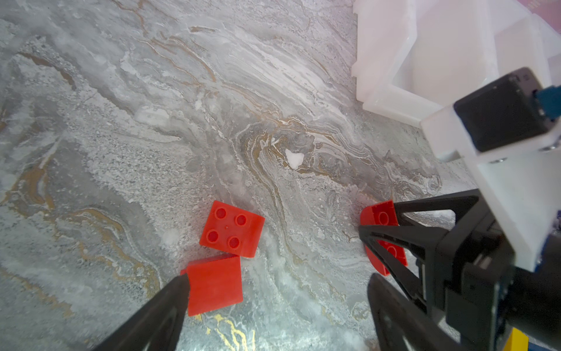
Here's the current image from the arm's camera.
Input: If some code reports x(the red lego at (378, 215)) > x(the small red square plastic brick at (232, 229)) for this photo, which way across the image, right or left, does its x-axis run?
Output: right
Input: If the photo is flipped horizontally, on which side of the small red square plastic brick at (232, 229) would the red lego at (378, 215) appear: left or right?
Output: left
